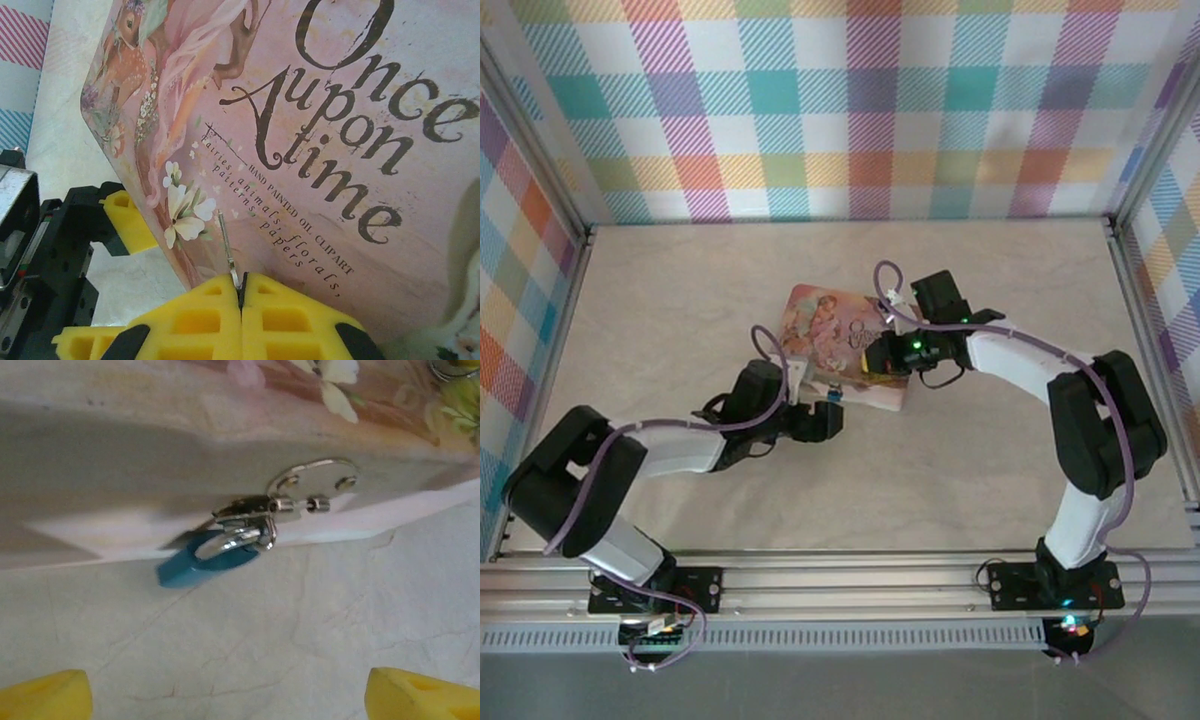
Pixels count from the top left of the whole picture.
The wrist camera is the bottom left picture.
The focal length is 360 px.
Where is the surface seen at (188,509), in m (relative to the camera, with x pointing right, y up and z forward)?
(-0.011, 0.007, 0.078)

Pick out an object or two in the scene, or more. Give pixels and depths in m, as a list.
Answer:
- pink tin [103, 471]: 0.053 m
- hasp [307, 491]: 0.077 m
- tiny blue padlock [186, 567]: 0.101 m

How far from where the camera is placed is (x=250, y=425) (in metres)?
0.054

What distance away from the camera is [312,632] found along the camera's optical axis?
0.157 metres

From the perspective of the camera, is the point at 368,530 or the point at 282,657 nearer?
the point at 282,657

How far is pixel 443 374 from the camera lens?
3.73 inches

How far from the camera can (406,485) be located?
3.71 inches

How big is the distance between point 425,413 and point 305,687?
111 millimetres

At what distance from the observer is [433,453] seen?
81 mm

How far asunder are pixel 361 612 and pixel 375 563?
3.1cm

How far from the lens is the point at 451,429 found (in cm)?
8.9

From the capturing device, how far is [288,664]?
14.5cm

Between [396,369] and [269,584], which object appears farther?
[269,584]

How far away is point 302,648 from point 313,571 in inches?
1.41

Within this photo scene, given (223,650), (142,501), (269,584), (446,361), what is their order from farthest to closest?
(269,584), (223,650), (446,361), (142,501)

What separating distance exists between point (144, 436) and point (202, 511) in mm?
36

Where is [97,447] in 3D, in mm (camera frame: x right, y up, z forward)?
(-19, 12, 47)

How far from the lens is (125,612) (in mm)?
118
